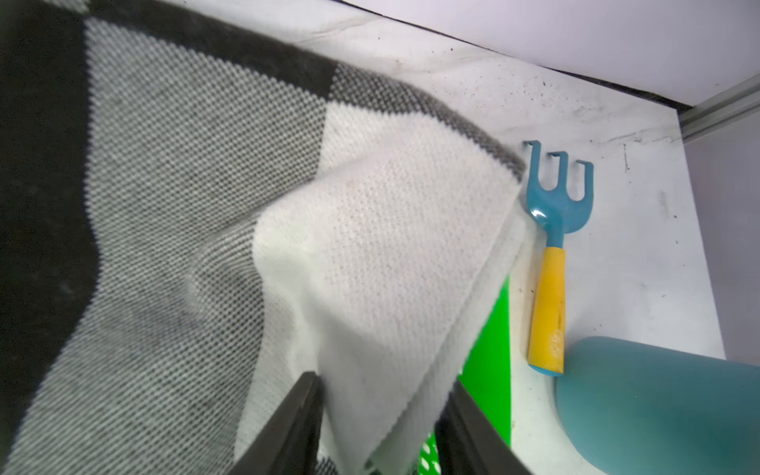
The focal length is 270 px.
**How far off are the gripper fingertips from the small rake at (551, 263) (centimeters)? Number only.**
21.9

